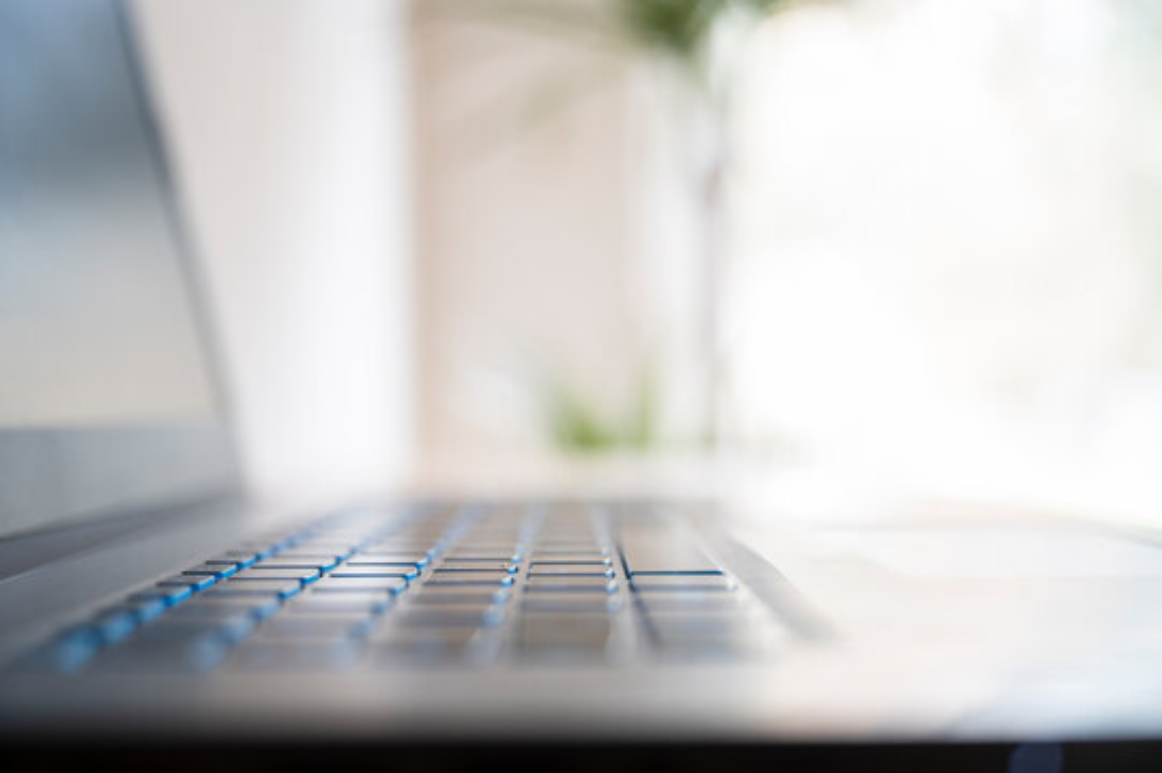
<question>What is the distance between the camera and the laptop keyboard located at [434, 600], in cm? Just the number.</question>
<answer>20.3</answer>
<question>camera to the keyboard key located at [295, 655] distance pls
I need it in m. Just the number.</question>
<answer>0.175</answer>
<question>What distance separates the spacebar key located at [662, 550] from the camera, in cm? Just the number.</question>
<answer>26.0</answer>
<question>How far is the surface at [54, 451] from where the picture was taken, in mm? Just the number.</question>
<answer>266</answer>
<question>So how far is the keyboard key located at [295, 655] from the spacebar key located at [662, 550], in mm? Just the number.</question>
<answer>100</answer>
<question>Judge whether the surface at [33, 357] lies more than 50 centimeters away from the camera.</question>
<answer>no</answer>
